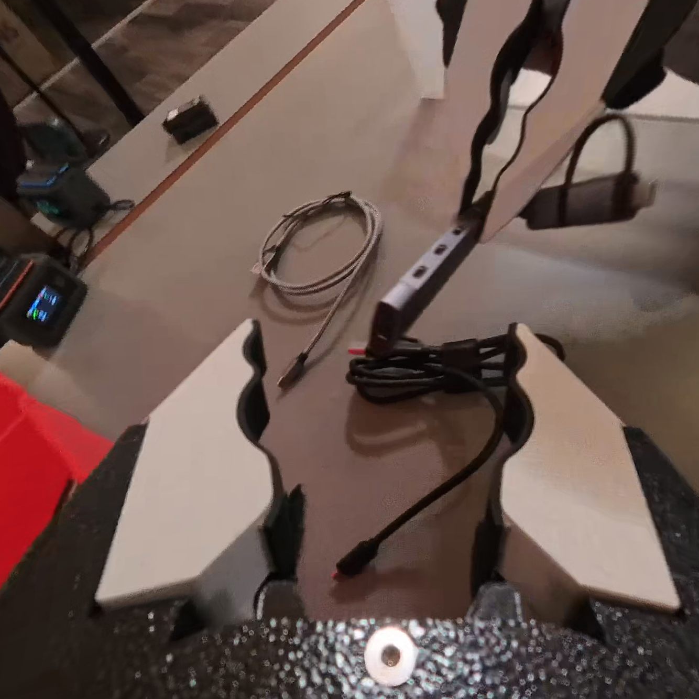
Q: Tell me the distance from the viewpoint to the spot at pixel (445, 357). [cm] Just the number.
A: 24.9
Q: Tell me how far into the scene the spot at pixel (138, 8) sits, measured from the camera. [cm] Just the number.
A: 337.7
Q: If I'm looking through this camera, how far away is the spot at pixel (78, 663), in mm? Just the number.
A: 54
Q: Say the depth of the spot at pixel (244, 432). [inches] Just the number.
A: 3.5
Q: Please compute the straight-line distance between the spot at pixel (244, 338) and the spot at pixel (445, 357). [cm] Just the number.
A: 15.5
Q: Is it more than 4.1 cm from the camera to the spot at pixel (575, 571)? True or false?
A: True
